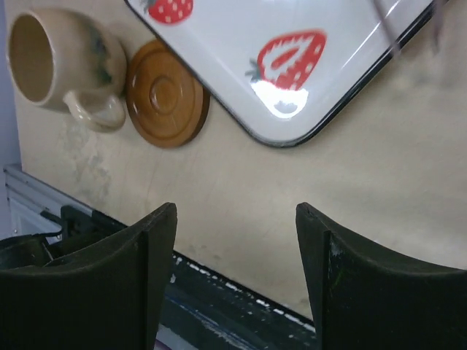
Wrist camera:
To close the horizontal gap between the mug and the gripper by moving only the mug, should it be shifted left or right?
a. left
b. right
b. right
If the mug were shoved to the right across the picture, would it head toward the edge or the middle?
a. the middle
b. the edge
a. the middle
